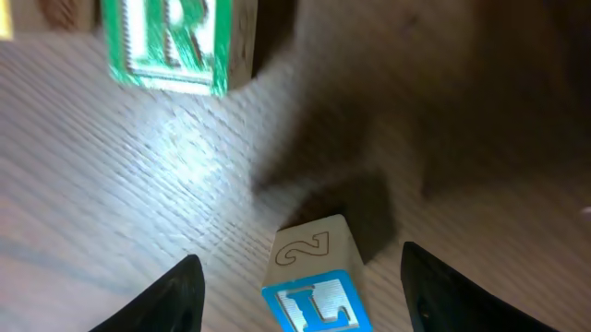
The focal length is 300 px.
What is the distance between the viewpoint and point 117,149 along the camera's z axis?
0.115 metres

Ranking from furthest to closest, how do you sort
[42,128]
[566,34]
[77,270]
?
[77,270] → [42,128] → [566,34]

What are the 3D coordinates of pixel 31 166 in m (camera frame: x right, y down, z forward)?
(-0.106, 0.001, 0.120)

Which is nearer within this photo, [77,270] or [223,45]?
[223,45]

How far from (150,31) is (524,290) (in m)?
0.166

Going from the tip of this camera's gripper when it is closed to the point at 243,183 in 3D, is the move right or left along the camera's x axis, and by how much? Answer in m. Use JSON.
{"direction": "left", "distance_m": 0.019}

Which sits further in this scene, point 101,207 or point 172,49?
point 101,207

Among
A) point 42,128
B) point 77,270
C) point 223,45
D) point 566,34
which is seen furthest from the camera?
point 77,270

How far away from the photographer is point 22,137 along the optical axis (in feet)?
0.379

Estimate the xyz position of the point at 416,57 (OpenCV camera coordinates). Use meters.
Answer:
(0.039, -0.034, 0.094)

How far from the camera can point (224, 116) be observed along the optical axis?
107 mm

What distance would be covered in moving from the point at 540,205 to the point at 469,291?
0.242 feet

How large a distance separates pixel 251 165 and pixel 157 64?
0.051 metres

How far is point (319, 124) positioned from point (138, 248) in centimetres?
9.7

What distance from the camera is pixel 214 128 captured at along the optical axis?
109 millimetres

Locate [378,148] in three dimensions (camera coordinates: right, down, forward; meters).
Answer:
(0.030, -0.006, 0.107)

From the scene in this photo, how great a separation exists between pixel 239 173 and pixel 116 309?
0.103m

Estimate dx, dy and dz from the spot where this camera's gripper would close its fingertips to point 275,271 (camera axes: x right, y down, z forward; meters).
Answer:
(-0.005, 0.001, 0.005)

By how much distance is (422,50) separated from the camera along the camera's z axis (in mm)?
94

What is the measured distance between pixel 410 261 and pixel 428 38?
68 mm

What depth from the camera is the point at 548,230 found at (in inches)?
4.50

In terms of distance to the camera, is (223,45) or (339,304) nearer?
(223,45)

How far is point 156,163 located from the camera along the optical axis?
116 mm

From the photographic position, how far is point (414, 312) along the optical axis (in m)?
0.086

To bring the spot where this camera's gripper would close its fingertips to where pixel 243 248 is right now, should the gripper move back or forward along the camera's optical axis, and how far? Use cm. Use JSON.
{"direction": "forward", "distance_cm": 3.4}

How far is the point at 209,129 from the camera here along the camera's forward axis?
10.9cm

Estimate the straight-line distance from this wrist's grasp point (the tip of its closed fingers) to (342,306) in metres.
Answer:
0.019
